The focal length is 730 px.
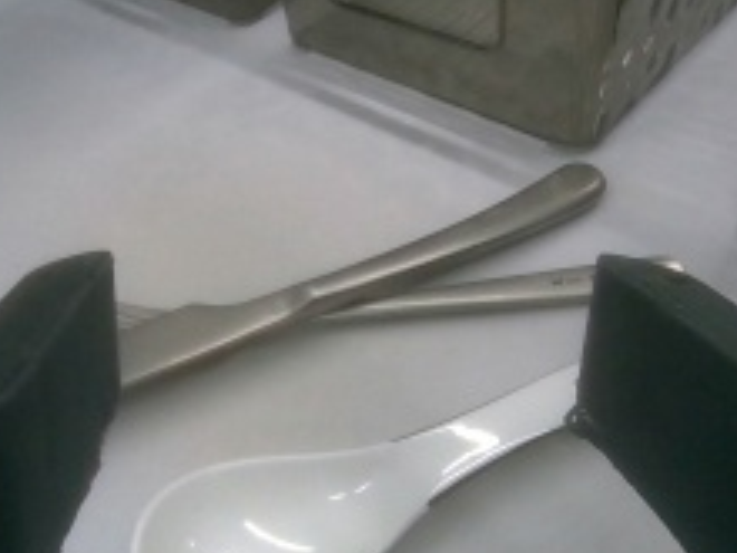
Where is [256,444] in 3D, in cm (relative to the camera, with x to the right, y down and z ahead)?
(-3.1, 4.6, 19.9)

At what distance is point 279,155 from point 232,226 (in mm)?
40

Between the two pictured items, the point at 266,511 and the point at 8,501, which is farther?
the point at 266,511

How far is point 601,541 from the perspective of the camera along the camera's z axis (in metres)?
0.177

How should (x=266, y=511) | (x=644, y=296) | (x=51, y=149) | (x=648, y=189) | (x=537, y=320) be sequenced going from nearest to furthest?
(x=644, y=296) → (x=266, y=511) → (x=537, y=320) → (x=648, y=189) → (x=51, y=149)

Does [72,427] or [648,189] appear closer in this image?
[72,427]

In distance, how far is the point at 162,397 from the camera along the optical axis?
0.211m

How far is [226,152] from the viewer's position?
0.285 meters

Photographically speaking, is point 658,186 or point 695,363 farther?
point 658,186

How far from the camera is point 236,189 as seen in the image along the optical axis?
0.270 metres

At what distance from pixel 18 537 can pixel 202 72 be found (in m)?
0.289

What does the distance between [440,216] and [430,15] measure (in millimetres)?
74

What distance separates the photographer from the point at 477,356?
21.2 centimetres

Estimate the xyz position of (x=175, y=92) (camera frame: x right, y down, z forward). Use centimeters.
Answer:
(-8.7, -8.3, 31.8)

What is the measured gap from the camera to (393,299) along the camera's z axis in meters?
0.222

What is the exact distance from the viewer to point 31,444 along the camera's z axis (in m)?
0.067

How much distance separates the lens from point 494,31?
24.7 cm

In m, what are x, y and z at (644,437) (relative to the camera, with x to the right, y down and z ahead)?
(0.033, 0.019, 0.094)

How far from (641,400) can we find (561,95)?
17.3 centimetres

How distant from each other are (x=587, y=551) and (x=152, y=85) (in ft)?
0.849

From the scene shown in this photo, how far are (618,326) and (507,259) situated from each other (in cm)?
13.9

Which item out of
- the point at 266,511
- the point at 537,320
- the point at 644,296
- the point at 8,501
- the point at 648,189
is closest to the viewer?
the point at 8,501

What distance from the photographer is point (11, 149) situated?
30.2 centimetres
